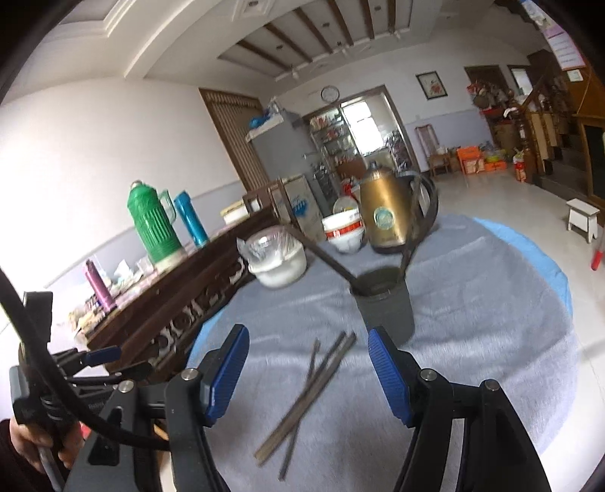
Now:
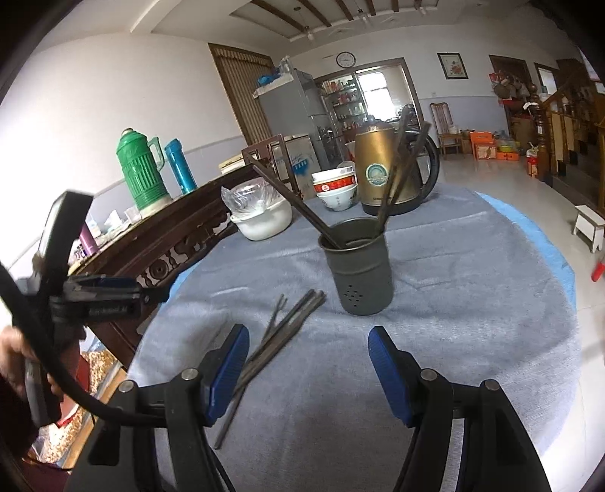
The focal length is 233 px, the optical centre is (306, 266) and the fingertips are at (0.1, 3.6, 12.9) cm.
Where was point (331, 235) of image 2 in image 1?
[359, 284]
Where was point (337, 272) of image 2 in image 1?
[367, 315]
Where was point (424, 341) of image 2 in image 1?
[446, 361]
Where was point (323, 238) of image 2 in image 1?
[353, 288]
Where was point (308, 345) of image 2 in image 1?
[349, 380]
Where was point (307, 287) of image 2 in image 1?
[337, 330]
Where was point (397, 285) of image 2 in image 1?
[418, 318]
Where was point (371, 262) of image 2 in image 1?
[396, 304]
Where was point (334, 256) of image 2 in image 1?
[365, 302]
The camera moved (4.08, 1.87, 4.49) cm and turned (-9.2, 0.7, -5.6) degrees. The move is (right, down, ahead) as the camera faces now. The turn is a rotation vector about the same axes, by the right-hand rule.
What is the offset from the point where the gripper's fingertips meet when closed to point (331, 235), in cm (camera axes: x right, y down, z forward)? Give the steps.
Same point in image 1: (359, 284)
Lens distortion: small
With the camera's turn undone = (359, 284) rotated by (9.2, -0.7, 5.6) degrees = (356, 252)
Disparity in x = 356 - 331 = 25 px
Pixels from centre = 356 - 306 = 50 px
Depth = (focal length * move right - pixels from centre * move ahead) / disparity = (233 * 4.08 - 50 * 4.49) / 25 = (950.64 - 224.5) / 25 = 726.14 / 25 = 29.0 cm
Right of the camera = (x - centre x) * depth / focal length = (331 - 306) * 29.0 / 233 = 3.1 cm
Down from the camera = (y - centre y) * depth / focal length = (235 - 266) * 29.0 / 233 = -3.9 cm
Offset = (right, down, depth) - fingertips = (3.1, -3.9, 29.0) - (0.1, 3.6, 12.9) = (3.0, -7.5, 16.1) cm
Would the fingertips close on that exact spot? no
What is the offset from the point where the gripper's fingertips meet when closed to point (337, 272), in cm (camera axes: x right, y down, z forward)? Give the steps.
Same point in image 1: (367, 315)
Lens distortion: too large to triangulate
Depth by eye: about 26.4 cm
Right of the camera = (x - centre x) * depth / focal length = (337 - 306) * 26.4 / 233 = 3.5 cm
Down from the camera = (y - centre y) * depth / focal length = (272 - 266) * 26.4 / 233 = 0.7 cm
Offset = (right, down, depth) - fingertips = (3.5, 0.7, 26.4) - (0.1, 3.6, 12.9) = (3.4, -2.9, 13.5) cm
Would the fingertips close on that exact spot? no
